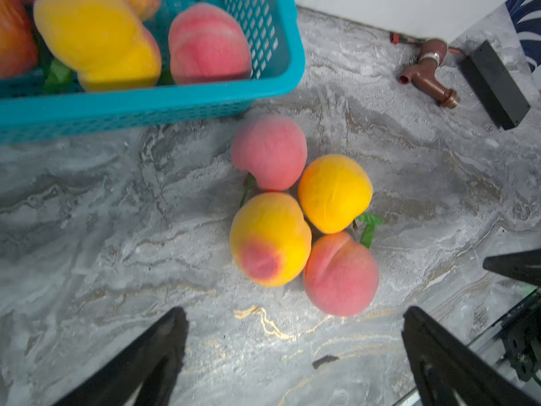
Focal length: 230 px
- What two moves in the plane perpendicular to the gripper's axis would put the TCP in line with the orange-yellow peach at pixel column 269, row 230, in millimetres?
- Move 23 mm to the left and 25 mm down.
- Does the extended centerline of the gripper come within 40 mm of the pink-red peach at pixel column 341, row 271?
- nope
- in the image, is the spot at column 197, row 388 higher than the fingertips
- Nope.
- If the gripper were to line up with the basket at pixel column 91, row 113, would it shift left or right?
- Left, I think.
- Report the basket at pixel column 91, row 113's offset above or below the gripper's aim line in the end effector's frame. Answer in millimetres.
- For the arm to point straight at the basket at pixel column 91, row 113, its up/down shift in the gripper's own frame is 66 mm up.
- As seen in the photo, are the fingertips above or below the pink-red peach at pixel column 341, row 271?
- The fingertips appear below the pink-red peach at pixel column 341, row 271 in the photo.
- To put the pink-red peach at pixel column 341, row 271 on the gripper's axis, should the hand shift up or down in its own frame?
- To aim directly at the pink-red peach at pixel column 341, row 271, the end effector must shift, in its own frame, down.
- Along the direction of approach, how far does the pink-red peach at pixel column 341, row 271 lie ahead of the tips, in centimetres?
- Around 9.1 cm to go.
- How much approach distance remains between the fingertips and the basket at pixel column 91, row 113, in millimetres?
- 76 mm.
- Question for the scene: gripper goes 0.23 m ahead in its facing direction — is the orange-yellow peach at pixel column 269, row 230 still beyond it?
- nope
